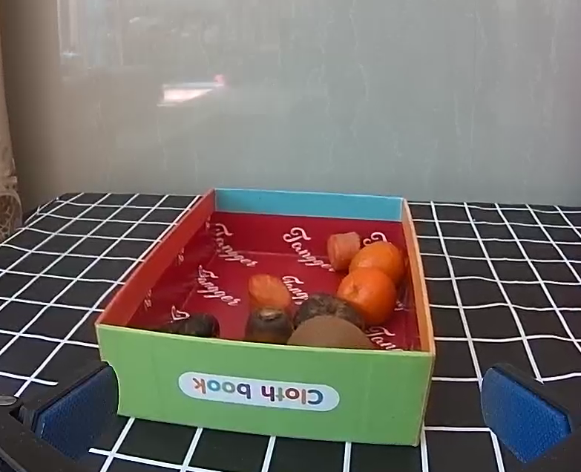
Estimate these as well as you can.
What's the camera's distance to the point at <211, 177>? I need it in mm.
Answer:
694
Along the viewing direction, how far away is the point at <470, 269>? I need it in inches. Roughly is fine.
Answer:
18
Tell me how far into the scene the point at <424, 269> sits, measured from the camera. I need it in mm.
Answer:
458
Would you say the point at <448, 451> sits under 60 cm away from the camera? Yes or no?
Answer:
yes
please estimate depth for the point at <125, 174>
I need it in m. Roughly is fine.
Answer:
0.71
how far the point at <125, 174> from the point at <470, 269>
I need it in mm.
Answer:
462
